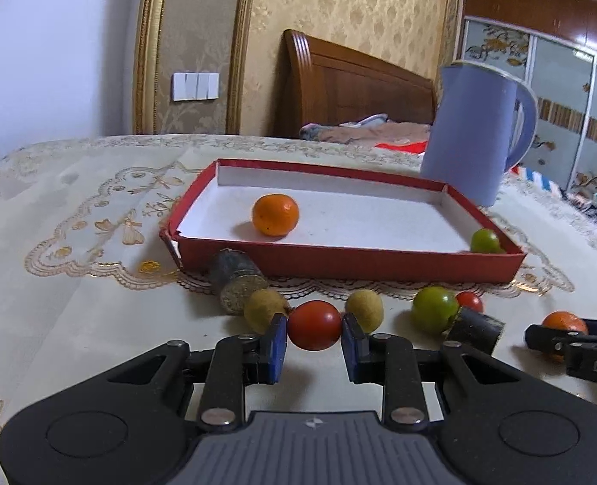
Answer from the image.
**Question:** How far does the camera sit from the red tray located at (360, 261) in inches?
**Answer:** 9.5

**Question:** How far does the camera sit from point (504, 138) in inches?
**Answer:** 17.2

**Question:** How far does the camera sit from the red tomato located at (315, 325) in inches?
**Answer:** 5.7

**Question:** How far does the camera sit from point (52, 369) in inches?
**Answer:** 5.5

